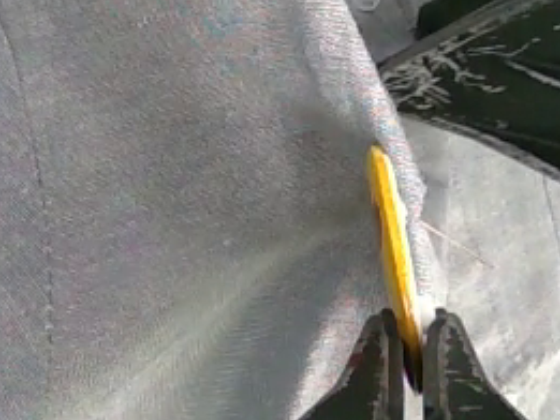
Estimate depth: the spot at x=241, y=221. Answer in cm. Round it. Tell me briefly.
About 19 cm.
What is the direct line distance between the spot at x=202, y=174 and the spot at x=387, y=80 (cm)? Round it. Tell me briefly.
Just about 6 cm.
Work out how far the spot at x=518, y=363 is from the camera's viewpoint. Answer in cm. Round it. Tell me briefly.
The camera is 30 cm from the spot at x=518, y=363.
